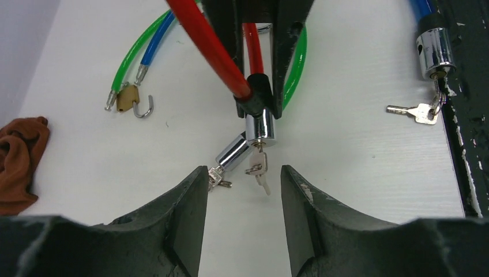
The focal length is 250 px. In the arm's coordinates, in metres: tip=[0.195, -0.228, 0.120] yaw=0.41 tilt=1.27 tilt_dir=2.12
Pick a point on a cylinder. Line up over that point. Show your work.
Cylinder: at (258, 123)
Spot straight below the gripper: (295, 194)
Offset right in the picture ≈ -0.001 m
Offset up in the picture ≈ 0.042 m
Picture right, in the arm's axes = (cos(yaw), sin(yaw)) = (cos(0.41), sin(0.41)) = (0.917, 0.399)
Picture up, in the arm's axes = (-sin(yaw), cos(yaw)) = (-0.399, 0.917)
Move = offset right × picture right + offset up × picture up = -0.001 × (0.917, 0.399) + 0.042 × (-0.399, 0.917) = (-0.018, 0.038) m
Target = tip + move = (0.195, -0.228) + (-0.018, 0.038) = (0.177, -0.190) m
Length of the move = √((-0.018)² + 0.038²) = 0.042 m
Lined up before the move (within 0.02 m)? 0.042 ≥ 0.02, so no
